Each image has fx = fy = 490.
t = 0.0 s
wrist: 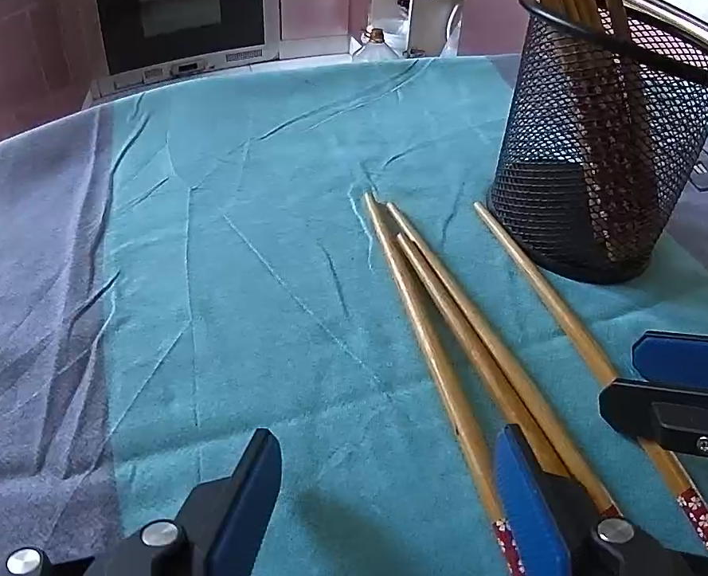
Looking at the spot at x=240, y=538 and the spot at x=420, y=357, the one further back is the spot at x=420, y=357.
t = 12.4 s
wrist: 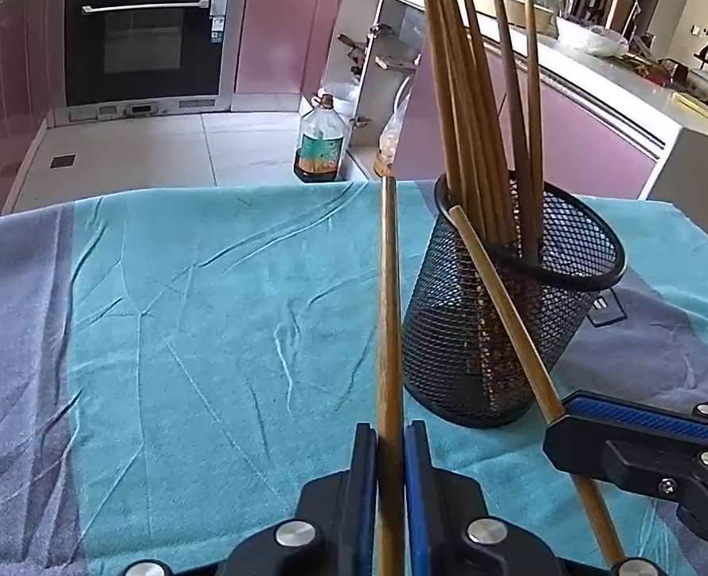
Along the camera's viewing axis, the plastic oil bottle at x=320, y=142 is 162 cm out.
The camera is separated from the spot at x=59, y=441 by 16 cm.
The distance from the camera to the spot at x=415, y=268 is 28 cm.
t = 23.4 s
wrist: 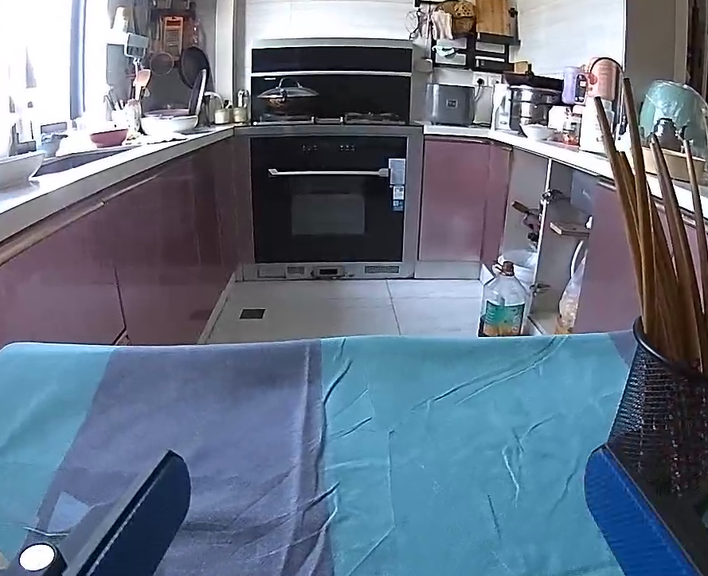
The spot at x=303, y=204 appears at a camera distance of 222 cm.
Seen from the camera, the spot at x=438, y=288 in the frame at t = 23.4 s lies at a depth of 225 cm.
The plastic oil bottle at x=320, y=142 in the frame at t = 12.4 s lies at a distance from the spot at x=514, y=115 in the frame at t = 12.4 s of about 149 cm.
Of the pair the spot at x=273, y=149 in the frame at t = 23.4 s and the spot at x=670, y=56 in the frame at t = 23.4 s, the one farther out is the spot at x=273, y=149 in the frame at t = 23.4 s.
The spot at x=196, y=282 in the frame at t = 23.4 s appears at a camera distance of 158 cm.
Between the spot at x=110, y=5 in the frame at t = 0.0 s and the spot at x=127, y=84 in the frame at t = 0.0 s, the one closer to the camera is the spot at x=110, y=5 in the frame at t = 0.0 s.
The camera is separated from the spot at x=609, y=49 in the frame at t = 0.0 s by 11 cm.
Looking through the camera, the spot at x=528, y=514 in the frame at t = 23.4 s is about 21 cm away.
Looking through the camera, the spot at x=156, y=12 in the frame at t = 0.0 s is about 170 cm away.
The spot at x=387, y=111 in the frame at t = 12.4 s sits 160 cm from the camera.
